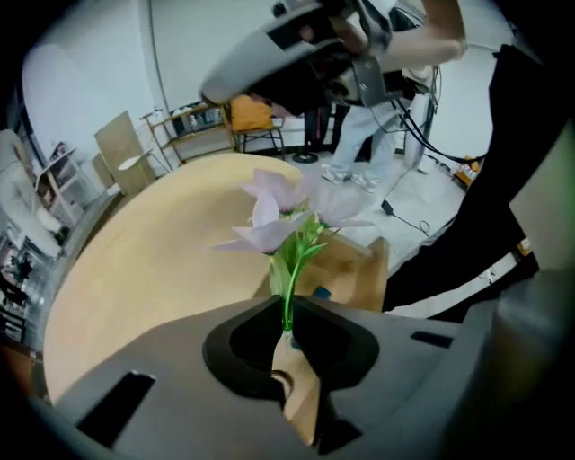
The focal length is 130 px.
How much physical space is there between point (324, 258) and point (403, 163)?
2.122 m

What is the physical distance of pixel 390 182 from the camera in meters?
1.087

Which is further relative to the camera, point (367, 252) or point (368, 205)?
point (368, 205)

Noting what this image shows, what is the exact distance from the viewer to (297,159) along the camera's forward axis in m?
1.362

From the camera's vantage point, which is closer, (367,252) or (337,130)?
(367,252)

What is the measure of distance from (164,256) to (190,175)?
0.875 feet

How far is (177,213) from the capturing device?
22.3cm

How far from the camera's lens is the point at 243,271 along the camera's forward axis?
0.509 feet

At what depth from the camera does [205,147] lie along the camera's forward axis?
4.054 ft

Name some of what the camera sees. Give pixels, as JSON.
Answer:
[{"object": "flower", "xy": [286, 224]}, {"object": "open drawer", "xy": [377, 267]}]

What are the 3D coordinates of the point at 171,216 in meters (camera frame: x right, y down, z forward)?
(-0.226, -0.026, 0.218)

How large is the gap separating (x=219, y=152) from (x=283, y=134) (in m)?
0.729

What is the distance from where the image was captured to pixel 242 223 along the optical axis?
0.669 ft

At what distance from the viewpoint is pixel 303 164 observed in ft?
4.364

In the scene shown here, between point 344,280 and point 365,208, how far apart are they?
2.639 feet

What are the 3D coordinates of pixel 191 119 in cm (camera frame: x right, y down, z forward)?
(-110.2, -128.0, 112.4)

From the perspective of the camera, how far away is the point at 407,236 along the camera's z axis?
718 millimetres
